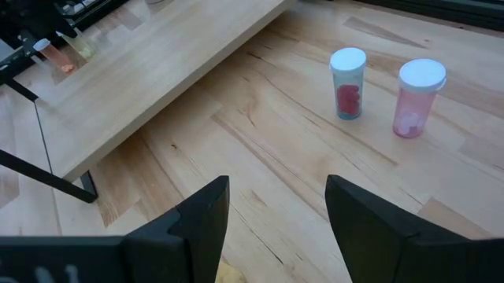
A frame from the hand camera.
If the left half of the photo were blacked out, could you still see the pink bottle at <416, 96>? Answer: yes
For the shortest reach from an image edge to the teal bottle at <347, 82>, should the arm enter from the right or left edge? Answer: right
